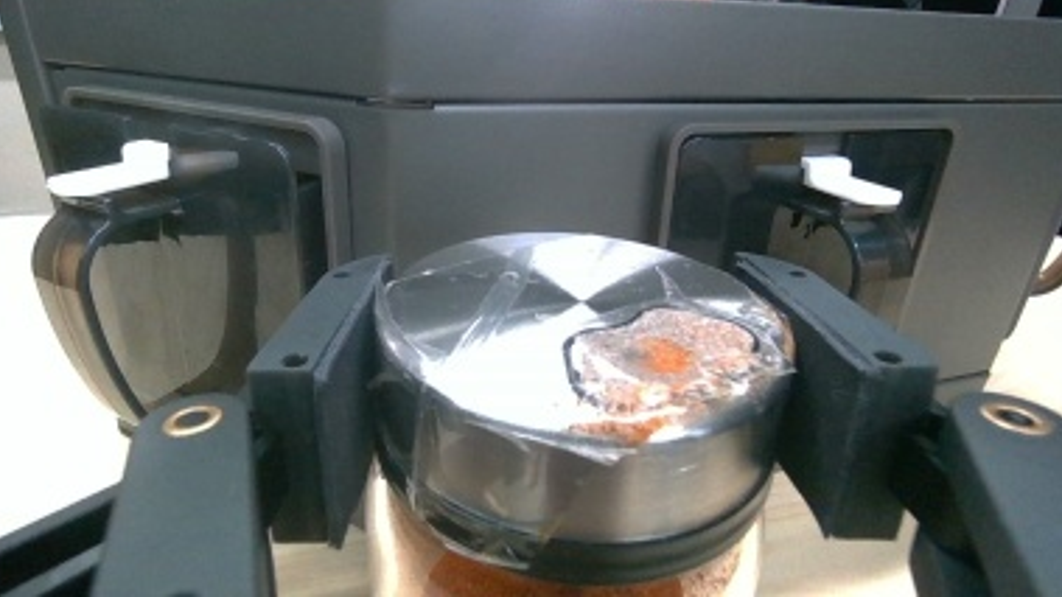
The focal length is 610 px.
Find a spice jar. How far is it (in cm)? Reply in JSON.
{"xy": [581, 385], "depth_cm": 7.0}
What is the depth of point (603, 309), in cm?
8.5
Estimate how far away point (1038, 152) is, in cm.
18.2
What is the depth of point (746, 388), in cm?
7.1
